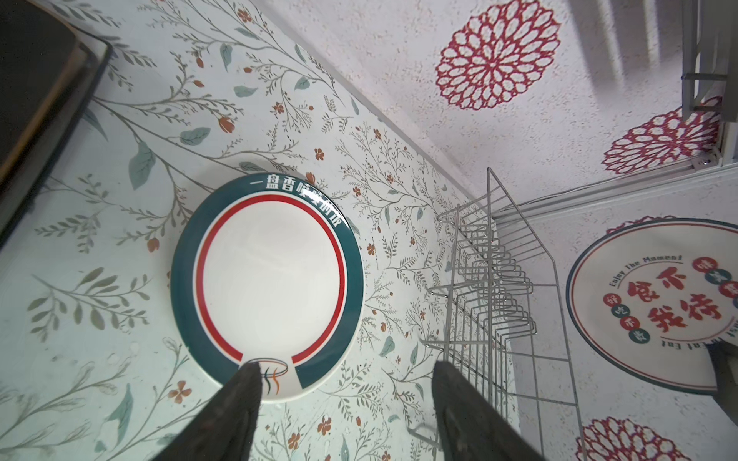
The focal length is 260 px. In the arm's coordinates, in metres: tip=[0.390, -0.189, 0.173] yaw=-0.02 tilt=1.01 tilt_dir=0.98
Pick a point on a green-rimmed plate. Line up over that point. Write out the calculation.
Green-rimmed plate: pixel (271, 279)
Going straight down, the gripper lands at: (216, 349)
Gap right in the image ≈ 0.049 m
Gap up in the image ≈ 0.058 m
Image right, in the arm's axes = (cos(yaw), sin(yaw)) = (cos(-0.02), sin(-0.02)) = (1.000, -0.020)
Image up, in the arm's axes = (-sin(yaw), cos(yaw)) = (0.020, 1.000)
Move = gap right × image right + gap up × image up = 0.049 × (1.000, -0.020) + 0.058 × (0.020, 1.000) = (0.050, 0.057) m
New position = tip + move = (0.390, -0.189) + (0.050, 0.057) = (0.440, -0.132) m
Distance to move = √(0.050² + 0.057²) = 0.076 m
Lined up before the move (within 0.02 m)? 0.076 ≥ 0.02, so no
